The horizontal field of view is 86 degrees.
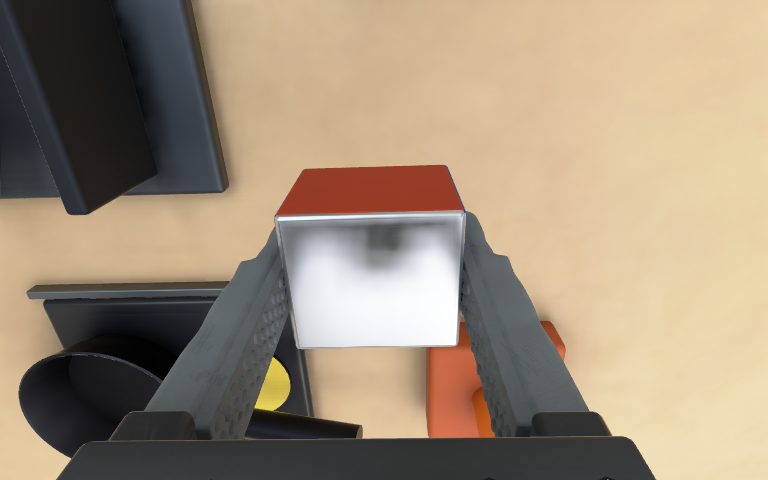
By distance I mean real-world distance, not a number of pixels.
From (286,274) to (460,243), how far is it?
5.3 cm

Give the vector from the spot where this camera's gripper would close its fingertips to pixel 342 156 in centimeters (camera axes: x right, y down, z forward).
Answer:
(-2.5, -5.2, 10.7)

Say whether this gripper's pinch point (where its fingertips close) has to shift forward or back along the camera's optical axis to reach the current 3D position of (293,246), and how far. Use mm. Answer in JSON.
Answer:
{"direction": "back", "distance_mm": 48}

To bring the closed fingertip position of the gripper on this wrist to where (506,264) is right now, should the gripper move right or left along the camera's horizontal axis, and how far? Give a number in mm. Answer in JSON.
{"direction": "right", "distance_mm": 39}

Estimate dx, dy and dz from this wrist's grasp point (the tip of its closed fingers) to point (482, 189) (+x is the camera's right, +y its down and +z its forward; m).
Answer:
(0.070, -0.031, 0.115)

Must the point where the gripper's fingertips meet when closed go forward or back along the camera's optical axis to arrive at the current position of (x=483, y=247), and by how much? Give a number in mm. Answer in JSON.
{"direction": "back", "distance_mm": 34}

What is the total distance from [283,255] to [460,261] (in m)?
0.05

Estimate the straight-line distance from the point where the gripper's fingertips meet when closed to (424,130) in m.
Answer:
0.12

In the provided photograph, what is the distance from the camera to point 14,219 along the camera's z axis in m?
0.30

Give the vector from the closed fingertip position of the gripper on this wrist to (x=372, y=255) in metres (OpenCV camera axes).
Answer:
(-0.001, 0.008, -0.047)

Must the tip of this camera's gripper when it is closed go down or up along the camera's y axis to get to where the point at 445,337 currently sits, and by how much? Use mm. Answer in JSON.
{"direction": "down", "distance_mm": 35}

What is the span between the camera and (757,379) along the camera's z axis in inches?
13.85

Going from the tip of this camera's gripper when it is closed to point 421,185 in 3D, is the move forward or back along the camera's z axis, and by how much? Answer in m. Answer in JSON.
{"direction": "back", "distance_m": 0.034}

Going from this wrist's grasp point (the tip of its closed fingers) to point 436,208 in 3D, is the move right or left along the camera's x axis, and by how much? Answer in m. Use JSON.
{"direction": "right", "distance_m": 0.017}

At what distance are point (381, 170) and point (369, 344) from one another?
0.201 ft

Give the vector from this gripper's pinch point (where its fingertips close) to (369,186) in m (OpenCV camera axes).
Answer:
(-0.002, -0.014, -0.033)

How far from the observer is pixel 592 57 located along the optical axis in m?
0.25

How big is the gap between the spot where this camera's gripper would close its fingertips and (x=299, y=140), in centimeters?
13.1

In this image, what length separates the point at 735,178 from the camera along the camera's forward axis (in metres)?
0.28

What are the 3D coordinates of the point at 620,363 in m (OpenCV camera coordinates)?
(0.199, 0.104, 0.347)
